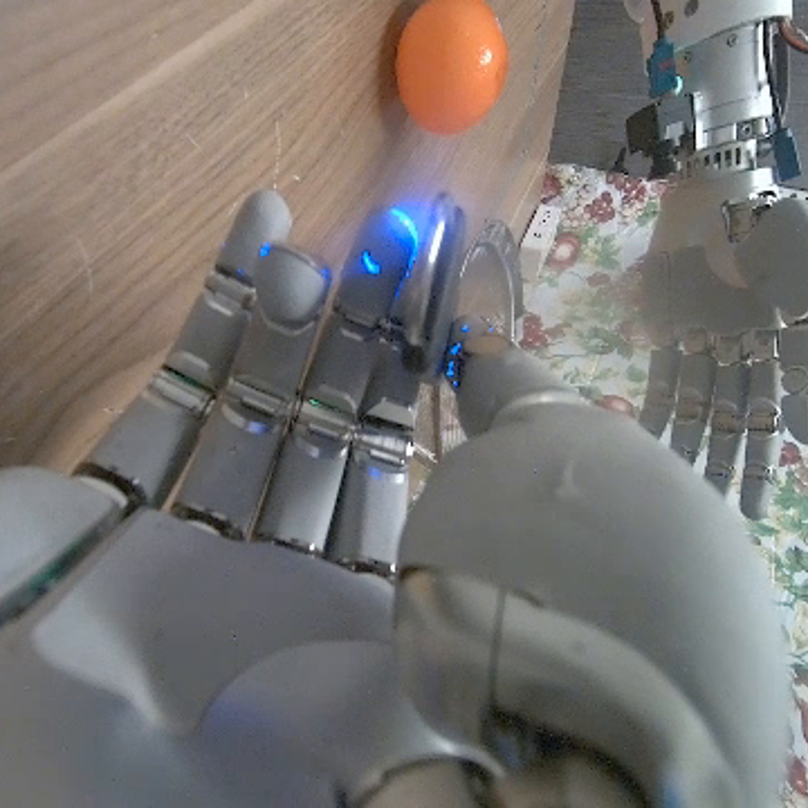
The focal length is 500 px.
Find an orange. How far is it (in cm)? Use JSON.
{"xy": [452, 37], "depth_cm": 29.6}
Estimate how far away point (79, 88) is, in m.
0.162
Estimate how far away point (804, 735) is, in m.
0.541
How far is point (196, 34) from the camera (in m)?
0.195
